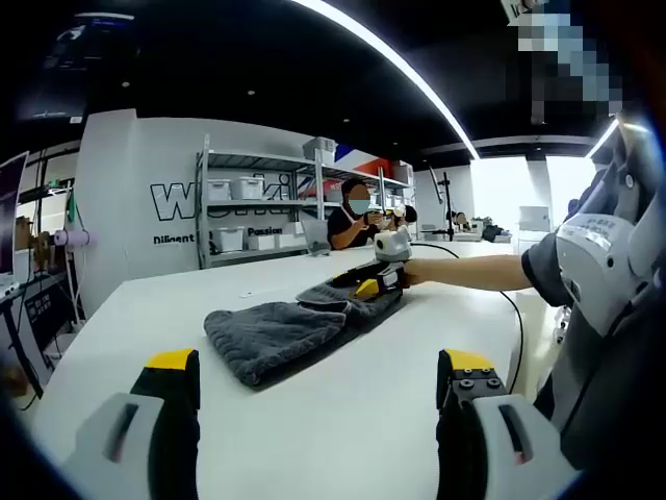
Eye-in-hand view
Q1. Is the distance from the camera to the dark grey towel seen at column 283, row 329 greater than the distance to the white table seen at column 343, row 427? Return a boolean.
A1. true

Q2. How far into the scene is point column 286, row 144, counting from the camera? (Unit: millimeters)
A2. approx. 3232 millimeters

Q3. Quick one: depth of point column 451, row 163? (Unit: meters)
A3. approx. 5.200 meters

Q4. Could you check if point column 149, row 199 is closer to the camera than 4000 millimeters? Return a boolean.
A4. true

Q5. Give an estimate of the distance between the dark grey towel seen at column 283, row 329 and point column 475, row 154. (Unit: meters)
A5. approx. 5.765 meters

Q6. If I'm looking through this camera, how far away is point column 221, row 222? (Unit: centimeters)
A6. approx. 260.1 centimeters

